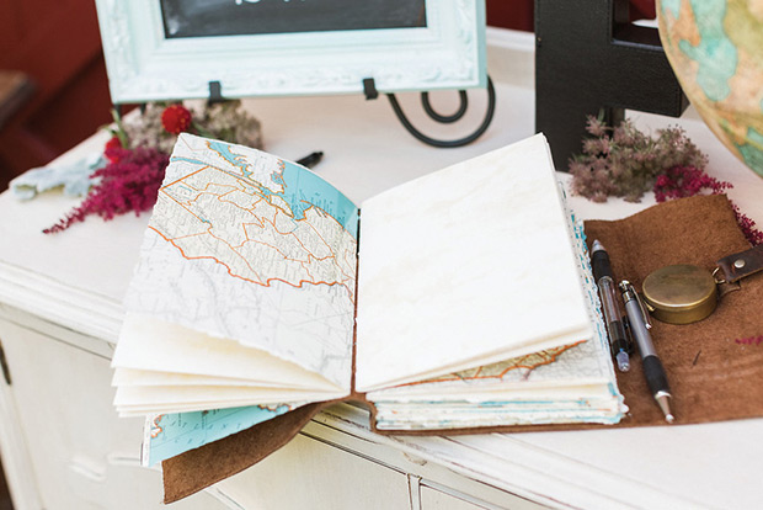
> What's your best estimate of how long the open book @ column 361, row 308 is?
~30.0cm.
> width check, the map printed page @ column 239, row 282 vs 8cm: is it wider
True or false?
True.
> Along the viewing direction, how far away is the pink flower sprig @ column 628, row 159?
~104.1cm.
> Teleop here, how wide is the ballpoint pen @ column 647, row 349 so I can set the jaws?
~1.0cm.
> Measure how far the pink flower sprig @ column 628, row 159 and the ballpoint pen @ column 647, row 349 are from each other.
~25.1cm.
